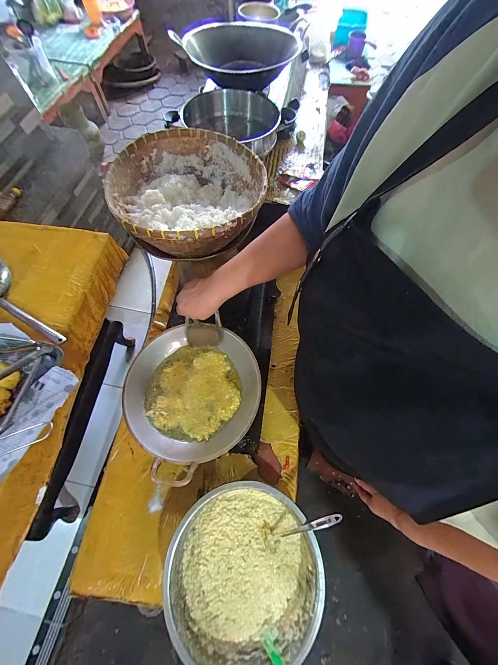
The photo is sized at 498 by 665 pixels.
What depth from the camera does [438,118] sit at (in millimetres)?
156

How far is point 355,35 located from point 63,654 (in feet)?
11.302

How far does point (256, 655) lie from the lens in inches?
23.87

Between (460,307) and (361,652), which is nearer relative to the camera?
(460,307)

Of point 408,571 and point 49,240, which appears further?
point 408,571

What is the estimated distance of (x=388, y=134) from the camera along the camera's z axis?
18.3cm

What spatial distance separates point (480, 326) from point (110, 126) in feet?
9.235

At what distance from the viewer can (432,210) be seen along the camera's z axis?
0.168 m

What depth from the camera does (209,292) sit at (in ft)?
1.512

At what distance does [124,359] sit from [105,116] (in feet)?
6.800

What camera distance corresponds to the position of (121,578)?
71.9 centimetres

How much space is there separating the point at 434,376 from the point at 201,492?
84.0cm

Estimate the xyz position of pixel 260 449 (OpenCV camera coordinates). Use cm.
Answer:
(3.9, 38.3, 83.7)

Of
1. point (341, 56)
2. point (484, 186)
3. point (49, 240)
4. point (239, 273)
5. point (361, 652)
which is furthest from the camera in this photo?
point (341, 56)

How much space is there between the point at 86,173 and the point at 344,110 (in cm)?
202.4

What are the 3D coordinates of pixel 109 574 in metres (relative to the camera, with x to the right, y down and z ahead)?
(-0.387, 0.671, 0.724)

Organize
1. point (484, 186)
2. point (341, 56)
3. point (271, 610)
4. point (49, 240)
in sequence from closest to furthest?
point (484, 186), point (271, 610), point (49, 240), point (341, 56)

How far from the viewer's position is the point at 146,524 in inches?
30.43

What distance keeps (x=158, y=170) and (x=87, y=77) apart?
6.748 ft

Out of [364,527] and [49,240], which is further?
[364,527]

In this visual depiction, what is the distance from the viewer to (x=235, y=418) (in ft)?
2.370

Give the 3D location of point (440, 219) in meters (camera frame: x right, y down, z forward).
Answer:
(0.126, -0.074, 0.163)

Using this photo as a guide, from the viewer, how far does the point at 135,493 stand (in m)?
0.805
